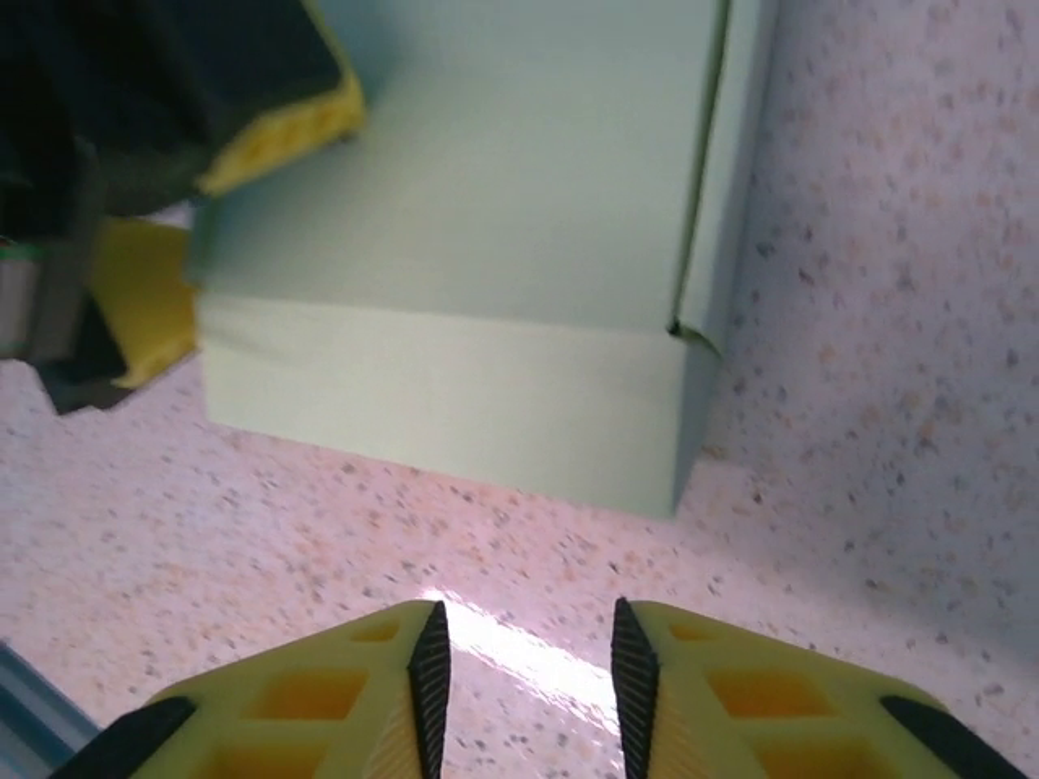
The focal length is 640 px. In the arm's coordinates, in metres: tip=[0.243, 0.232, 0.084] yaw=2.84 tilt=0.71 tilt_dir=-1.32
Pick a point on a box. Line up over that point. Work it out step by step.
Box: at (481, 291)
Spot straight below the gripper: (656, 566)
Gap right in the picture ≈ -0.027 m
Gap up in the picture ≈ 0.065 m
Picture right, in the arm's axes = (cos(yaw), sin(yaw)) = (cos(2.84), sin(2.84)) = (-0.955, 0.297)
Picture up, in the arm's axes = (-sin(yaw), cos(yaw)) = (-0.297, -0.955)
Move = gap right × picture right + gap up × picture up = -0.027 × (-0.955, 0.297) + 0.065 × (-0.297, -0.955) = (0.006, -0.070) m
Target = tip + move = (0.243, 0.232) + (0.006, -0.070) = (0.249, 0.162) m
Length of the move = √(0.006² + (-0.070)²) = 0.070 m
Lined up to begin with (within 0.02 m)? 0.070 ≥ 0.02, so no
